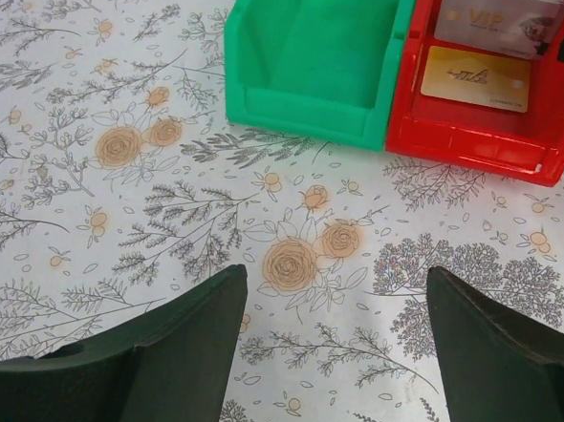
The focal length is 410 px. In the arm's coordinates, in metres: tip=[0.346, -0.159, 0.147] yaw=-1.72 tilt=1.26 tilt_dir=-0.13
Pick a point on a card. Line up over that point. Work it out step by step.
Card: pixel (468, 77)
Where the gripper would land: (350, 329)
Error right in the picture ≈ 0.099 m
Error up in the picture ≈ 0.202 m
Picture right, in the arm's axes = (cos(yaw), sin(yaw)) = (cos(-1.72), sin(-1.72)) = (-0.149, -0.989)
Picture up, in the arm's axes = (-sin(yaw), cos(yaw)) = (0.989, -0.149)
Move = error right × picture right + error up × picture up = 0.099 × (-0.149, -0.989) + 0.202 × (0.989, -0.149) = (0.185, -0.128) m
Goal = tip + move = (0.346, -0.159) + (0.185, -0.128) = (0.531, -0.287) m
Length of the move = √(0.185² + (-0.128)²) = 0.225 m
Already lined up (within 0.02 m)? 0.225 ≥ 0.02, so no
